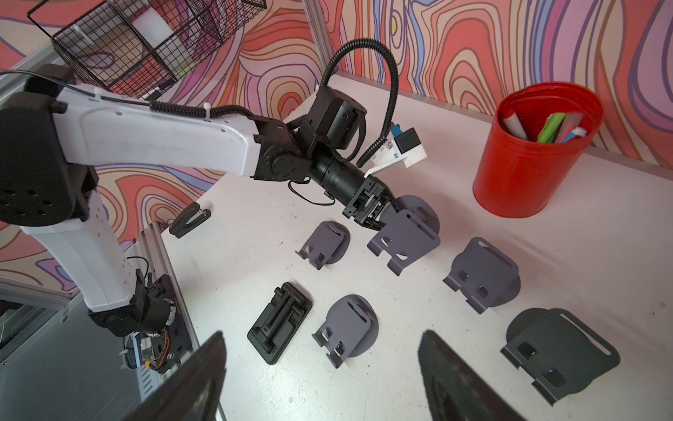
farther item, pixel 171,97 vs pixel 463,328	Pixel 171,97
range pixel 378,319 to pixel 477,398	34 cm
pixel 378,319 z-depth	38 cm
